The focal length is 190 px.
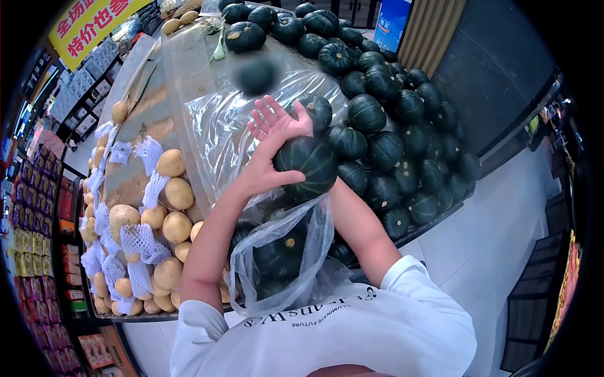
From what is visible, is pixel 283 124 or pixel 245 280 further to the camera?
pixel 283 124

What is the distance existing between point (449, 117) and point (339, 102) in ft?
1.179

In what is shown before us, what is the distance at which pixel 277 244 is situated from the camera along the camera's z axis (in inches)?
12.17

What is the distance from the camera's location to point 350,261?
396mm

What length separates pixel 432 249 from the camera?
46.96 inches

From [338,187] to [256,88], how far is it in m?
0.293

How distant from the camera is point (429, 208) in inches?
15.98

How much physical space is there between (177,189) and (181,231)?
94 mm

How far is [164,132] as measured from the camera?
39.1 cm

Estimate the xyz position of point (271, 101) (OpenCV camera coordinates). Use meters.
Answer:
(-0.041, -0.191, 0.343)

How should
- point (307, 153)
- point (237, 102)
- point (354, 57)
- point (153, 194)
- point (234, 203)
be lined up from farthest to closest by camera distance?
point (354, 57) > point (237, 102) > point (153, 194) > point (234, 203) > point (307, 153)

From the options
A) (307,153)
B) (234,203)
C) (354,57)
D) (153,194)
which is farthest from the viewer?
(354,57)

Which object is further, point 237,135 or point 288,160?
point 237,135

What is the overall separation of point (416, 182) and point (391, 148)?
141mm

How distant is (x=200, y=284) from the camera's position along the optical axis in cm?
27.7

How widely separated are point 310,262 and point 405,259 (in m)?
0.154

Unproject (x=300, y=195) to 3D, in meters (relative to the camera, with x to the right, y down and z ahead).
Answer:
(0.013, -0.006, 0.292)

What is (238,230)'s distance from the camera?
34.8 cm

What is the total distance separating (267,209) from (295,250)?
143 mm

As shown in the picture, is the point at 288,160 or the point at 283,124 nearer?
the point at 288,160

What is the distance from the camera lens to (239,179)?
0.296 m

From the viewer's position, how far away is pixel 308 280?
0.292 m

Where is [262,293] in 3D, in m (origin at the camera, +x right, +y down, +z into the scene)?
(-0.054, 0.171, 0.318)
